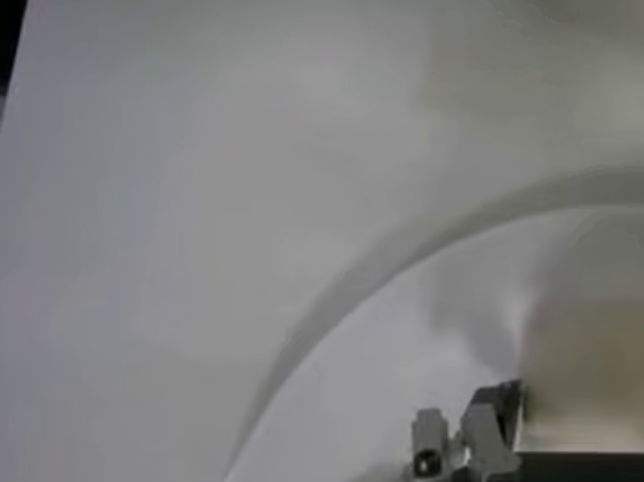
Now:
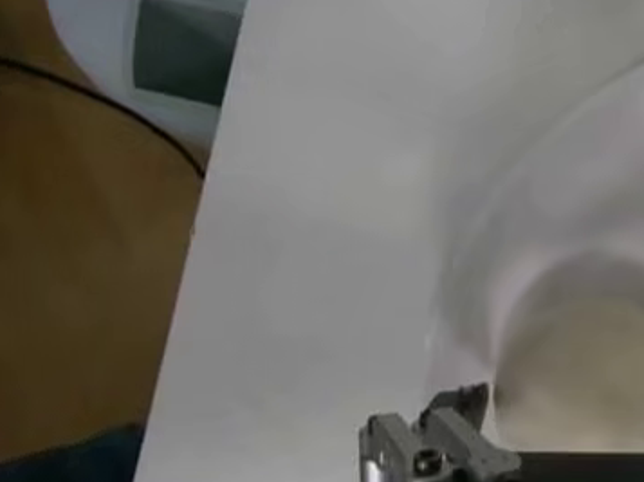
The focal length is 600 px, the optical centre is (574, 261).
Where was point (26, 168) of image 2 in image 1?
out of view
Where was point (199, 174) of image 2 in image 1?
hidden
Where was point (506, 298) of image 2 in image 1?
out of view
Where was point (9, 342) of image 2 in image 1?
out of view
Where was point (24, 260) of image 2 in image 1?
out of view
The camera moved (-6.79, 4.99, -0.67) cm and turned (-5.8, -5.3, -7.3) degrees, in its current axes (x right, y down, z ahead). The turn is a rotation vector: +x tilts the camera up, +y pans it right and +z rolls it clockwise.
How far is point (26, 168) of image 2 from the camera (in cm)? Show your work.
Same point in image 1: out of view, so can't triangulate
Depth ≈ 104.9 cm
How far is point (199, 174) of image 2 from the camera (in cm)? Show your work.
Same point in image 1: hidden, so can't triangulate
Depth ≈ 102.9 cm
